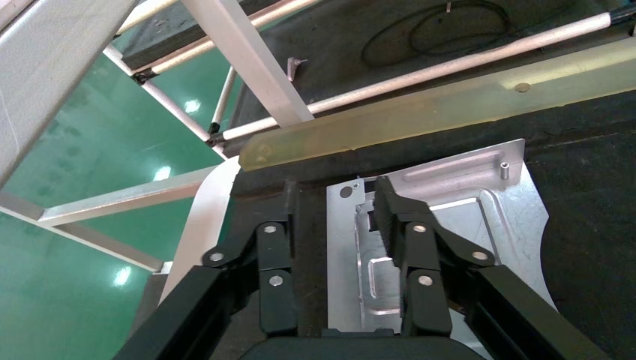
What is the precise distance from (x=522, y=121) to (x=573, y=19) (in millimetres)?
768

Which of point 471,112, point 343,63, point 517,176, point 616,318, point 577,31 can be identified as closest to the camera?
point 616,318

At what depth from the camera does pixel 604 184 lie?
0.546 feet

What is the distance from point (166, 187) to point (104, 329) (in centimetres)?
98.8

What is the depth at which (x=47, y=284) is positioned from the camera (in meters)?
1.233

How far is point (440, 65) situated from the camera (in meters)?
0.781

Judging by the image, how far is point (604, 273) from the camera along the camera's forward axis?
0.483 feet

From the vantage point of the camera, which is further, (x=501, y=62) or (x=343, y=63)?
(x=343, y=63)

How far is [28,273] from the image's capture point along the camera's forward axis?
1209 millimetres

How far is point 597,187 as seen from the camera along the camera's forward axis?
167 millimetres

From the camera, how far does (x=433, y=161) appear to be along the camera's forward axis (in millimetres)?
202

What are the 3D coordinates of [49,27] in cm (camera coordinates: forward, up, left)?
(13.9, 6.7, 11.6)

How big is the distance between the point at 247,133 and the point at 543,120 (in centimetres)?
90.2

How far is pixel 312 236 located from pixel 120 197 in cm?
50.3

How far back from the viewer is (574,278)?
5.94 inches

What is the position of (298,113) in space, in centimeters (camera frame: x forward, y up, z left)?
(36.3, 7.8, 2.2)

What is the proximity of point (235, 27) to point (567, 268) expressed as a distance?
287 millimetres

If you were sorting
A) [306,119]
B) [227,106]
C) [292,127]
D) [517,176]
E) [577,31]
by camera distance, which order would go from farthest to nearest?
[227,106], [577,31], [306,119], [292,127], [517,176]

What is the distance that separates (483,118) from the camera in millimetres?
212

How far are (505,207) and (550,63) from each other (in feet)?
0.365

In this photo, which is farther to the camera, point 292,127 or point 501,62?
point 501,62

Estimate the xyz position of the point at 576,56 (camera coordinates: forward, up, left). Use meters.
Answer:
(0.209, 0.082, -0.167)

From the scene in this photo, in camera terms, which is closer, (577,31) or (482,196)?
(482,196)
